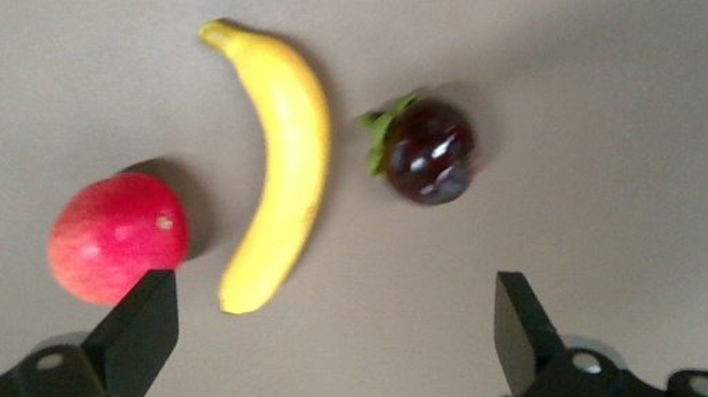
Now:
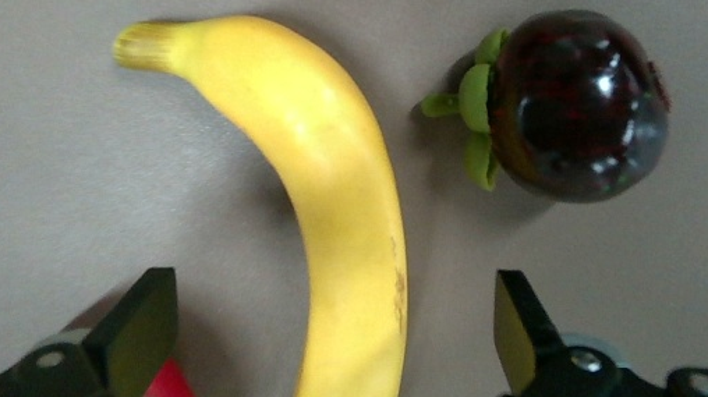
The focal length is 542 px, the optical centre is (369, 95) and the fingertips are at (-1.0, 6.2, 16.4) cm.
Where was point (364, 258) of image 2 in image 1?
[295, 192]
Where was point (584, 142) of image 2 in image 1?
[418, 176]
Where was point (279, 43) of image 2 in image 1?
[289, 67]
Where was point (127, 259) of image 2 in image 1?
[171, 143]
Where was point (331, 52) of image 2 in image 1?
[318, 73]
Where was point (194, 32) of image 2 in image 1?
[245, 42]
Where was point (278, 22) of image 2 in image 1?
[293, 47]
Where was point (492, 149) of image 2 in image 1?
[380, 160]
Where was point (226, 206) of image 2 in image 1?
[234, 133]
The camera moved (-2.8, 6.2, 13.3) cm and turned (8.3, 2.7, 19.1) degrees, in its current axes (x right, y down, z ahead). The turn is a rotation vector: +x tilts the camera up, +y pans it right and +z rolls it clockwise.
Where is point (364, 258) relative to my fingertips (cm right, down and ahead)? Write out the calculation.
Match in image 1: (295, 192)
Lens distortion: small
With the camera's turn undone = (295, 192) rotated by (-8.3, -2.7, -19.1) degrees = (317, 300)
Disparity in x = 317 - 364 = -47 px
Pixels from centre = 317 - 369 = -52 px
Depth = (focal length * move right - pixels from centre * move ahead) / disparity = (542 * (-2.8) - (-52) * 13.3) / (-47) = (-1517.6 - (-691.6)) / (-47) = -826 / (-47) = 17.6 cm
Right of the camera = (x - centre x) * depth / focal length = (364 - 369) * 17.6 / 542 = -0.2 cm
Down from the camera = (y - centre y) * depth / focal length = (258 - 95) * 17.6 / 542 = 5.3 cm
From the fingertips = (right, down, depth) - fingertips = (-0.2, 5.3, 17.6) - (-1.0, 6.2, 16.4) = (0.8, -0.9, 1.2) cm
Between the fingers? maybe
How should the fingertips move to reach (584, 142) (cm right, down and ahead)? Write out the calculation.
Match in image 1: (418, 176)
Lens distortion: small
With the camera's turn undone = (418, 176) rotated by (-8.3, -2.7, -19.1) degrees = (431, 240)
Disparity in x = 431 - 584 = -153 px
Pixels from centre = 431 - 369 = 62 px
Depth = (focal length * move right - pixels from centre * move ahead) / disparity = (542 * (-2.8) - 62 * 13.3) / (-153) = (-1517.6 - 824.6) / (-153) = -2342.2 / (-153) = 15.3 cm
Right of the camera = (x - centre x) * depth / focal length = (584 - 369) * 15.3 / 542 = 6.1 cm
Down from the camera = (y - centre y) * depth / focal length = (142 - 95) * 15.3 / 542 = 1.3 cm
From the fingertips = (right, down, depth) - fingertips = (6.1, 1.3, 15.3) - (-1.0, 6.2, 16.4) = (7.1, -4.9, -1.1) cm
Between the fingers? no
